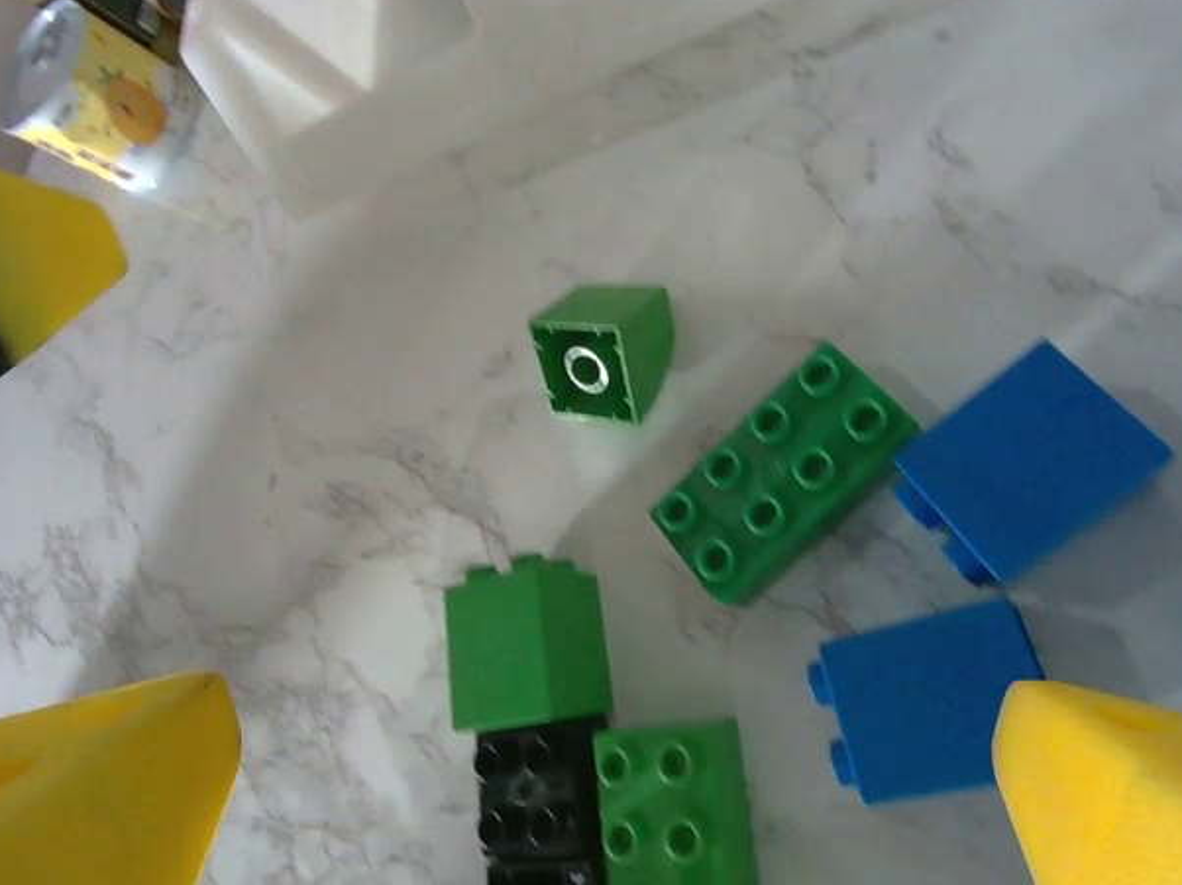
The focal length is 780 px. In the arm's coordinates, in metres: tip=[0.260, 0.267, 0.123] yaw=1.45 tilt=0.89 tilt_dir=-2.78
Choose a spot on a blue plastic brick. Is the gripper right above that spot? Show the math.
Blue plastic brick: at (1041, 452)
Where the gripper would land: (815, 703)
Error right in the picture ≈ 0.049 m
Error up in the picture ≈ 0.046 m
Picture right, in the arm's axes = (cos(yaw), sin(yaw)) = (cos(1.45), sin(1.45)) = (0.121, 0.993)
Picture up, in the arm's axes = (-sin(yaw), cos(yaw)) = (-0.993, 0.121)
Move = error right × picture right + error up × picture up = 0.049 × (0.121, 0.993) + 0.046 × (-0.993, 0.121) = (-0.040, 0.054) m
New position = tip + move = (0.260, 0.267) + (-0.040, 0.054) = (0.220, 0.321) m
Length of the move = √((-0.040)² + 0.054²) = 0.067 m
Lined up (within 0.02 m)? 0.067 ≥ 0.02, so no
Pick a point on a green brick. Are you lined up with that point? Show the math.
Green brick: at (815, 448)
Where the gripper would land: (815, 703)
Error right in the picture ≈ 0.003 m
Error up in the picture ≈ 0.056 m
Picture right, in the arm's axes = (cos(yaw), sin(yaw)) = (cos(1.45), sin(1.45)) = (0.121, 0.993)
Picture up, in the arm's axes = (-sin(yaw), cos(yaw)) = (-0.993, 0.121)
Move = error right × picture right + error up × picture up = 0.003 × (0.121, 0.993) + 0.056 × (-0.993, 0.121) = (-0.055, 0.010) m
New position = tip + move = (0.260, 0.267) + (-0.055, 0.010) = (0.205, 0.277) m
Length of the move = √((-0.055)² + 0.010²) = 0.056 m
Lined up (within 0.02 m)? 0.056 ≥ 0.02, so no
